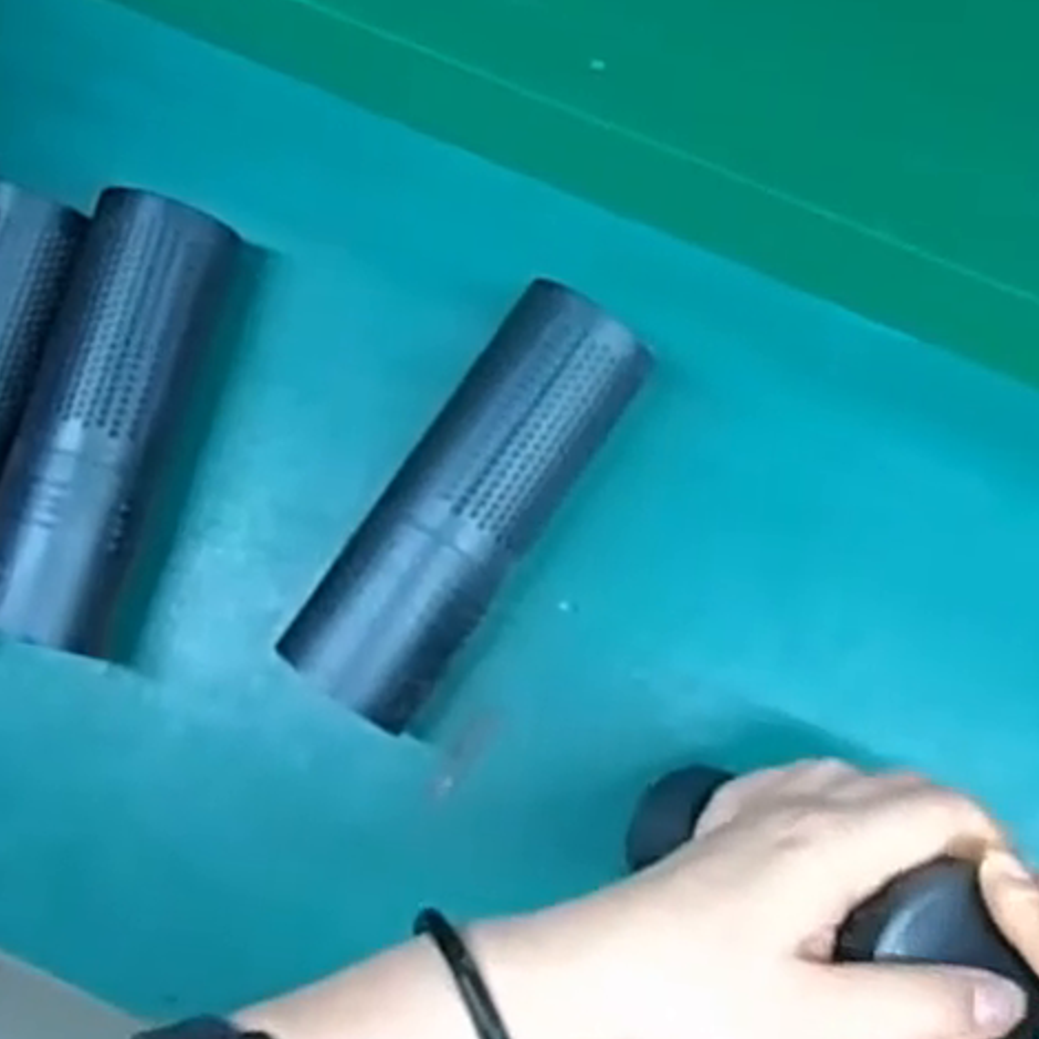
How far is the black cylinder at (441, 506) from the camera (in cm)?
54.8
